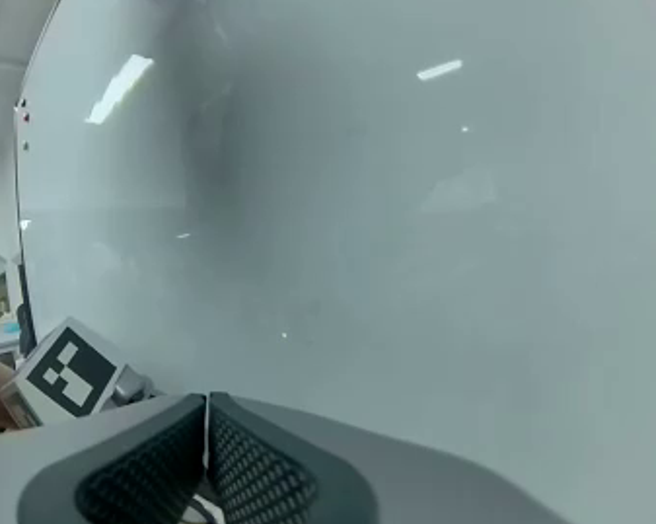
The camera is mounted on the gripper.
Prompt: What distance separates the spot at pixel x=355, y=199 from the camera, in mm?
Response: 165

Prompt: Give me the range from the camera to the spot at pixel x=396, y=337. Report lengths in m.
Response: 0.167

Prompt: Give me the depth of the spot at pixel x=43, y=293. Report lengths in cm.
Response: 47.6

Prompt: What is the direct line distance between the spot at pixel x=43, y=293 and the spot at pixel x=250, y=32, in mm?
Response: 730

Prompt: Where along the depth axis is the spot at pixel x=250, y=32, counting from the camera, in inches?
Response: 6.8

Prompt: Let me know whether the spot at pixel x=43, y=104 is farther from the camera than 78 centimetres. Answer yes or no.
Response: No

